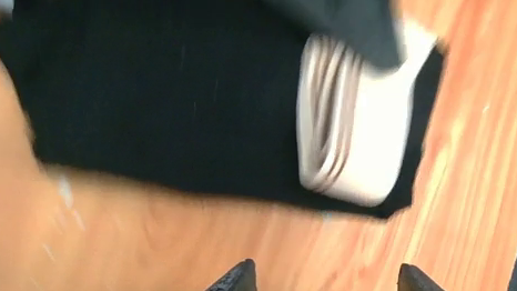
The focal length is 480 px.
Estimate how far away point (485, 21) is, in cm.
24.8
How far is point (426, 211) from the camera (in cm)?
23.7
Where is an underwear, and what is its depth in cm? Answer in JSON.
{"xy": [174, 102], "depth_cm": 21.4}
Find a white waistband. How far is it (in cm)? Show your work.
Pixel: (353, 114)
Edges: (299, 90), (410, 120)
Apparent size = sqrt((410 - 299)^2 + (120 - 90)^2) = 115 px
Actual size ≈ 5.1 cm
Distance = focal length * actual size / apparent size = 480 * 5.1 / 115 = 21.3 cm
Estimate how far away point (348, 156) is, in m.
0.199
